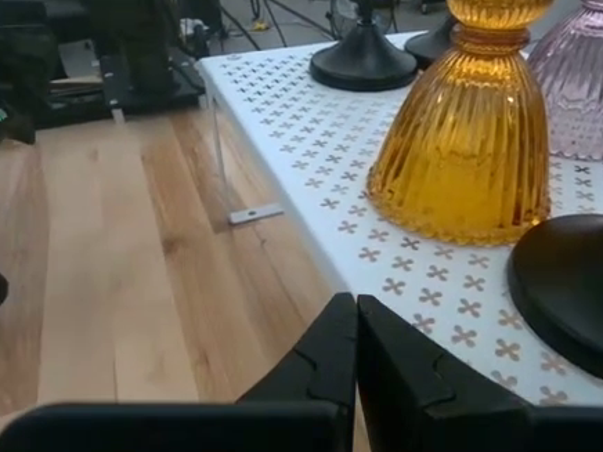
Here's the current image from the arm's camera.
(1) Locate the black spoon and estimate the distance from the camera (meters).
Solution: not in view
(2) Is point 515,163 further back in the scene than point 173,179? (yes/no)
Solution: no
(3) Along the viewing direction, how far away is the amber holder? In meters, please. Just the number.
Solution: 0.145
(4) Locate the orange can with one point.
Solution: not in the image
